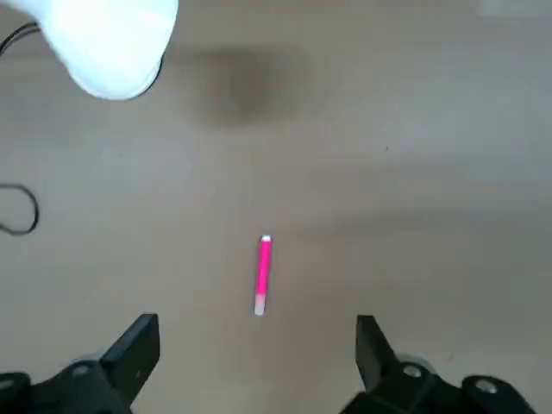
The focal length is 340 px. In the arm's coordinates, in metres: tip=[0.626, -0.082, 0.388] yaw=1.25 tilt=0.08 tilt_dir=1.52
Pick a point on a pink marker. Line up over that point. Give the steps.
Pink marker: pixel (265, 249)
Going straight down, the gripper lands at: (257, 218)
Offset right in the image ≈ 0.011 m
Offset up in the image ≈ -0.050 m
Image right, in the arm's axes = (cos(yaw), sin(yaw)) = (cos(1.25), sin(1.25)) = (0.315, 0.949)
Image up, in the arm's axes = (-sin(yaw), cos(yaw)) = (-0.949, 0.315)
Move = offset right × image right + offset up × image up = 0.011 × (0.315, 0.949) + (-0.050) × (-0.949, 0.315) = (0.051, -0.005) m
Target = tip + move = (0.626, -0.082) + (0.051, -0.005) = (0.677, -0.087) m
Distance to move = √(0.051² + (-0.005)²) = 0.051 m
Lined up before the move (within 0.02 m)? 0.051 ≥ 0.02, so no
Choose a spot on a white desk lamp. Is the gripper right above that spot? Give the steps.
White desk lamp: pixel (109, 43)
Going straight down, the gripper lands at: (257, 218)
Offset right in the image ≈ -0.102 m
Offset up in the image ≈ 0.160 m
Image right, in the arm's axes = (cos(yaw), sin(yaw)) = (cos(1.25), sin(1.25)) = (0.315, 0.949)
Image up, in the arm's axes = (-sin(yaw), cos(yaw)) = (-0.949, 0.315)
Move = offset right × image right + offset up × image up = -0.102 × (0.315, 0.949) + 0.160 × (-0.949, 0.315) = (-0.184, -0.046) m
Target = tip + move = (0.626, -0.082) + (-0.184, -0.046) = (0.442, -0.128) m
Distance to move = √((-0.184)² + (-0.046)²) = 0.190 m
Lined up (within 0.02 m)? 0.190 ≥ 0.02, so no
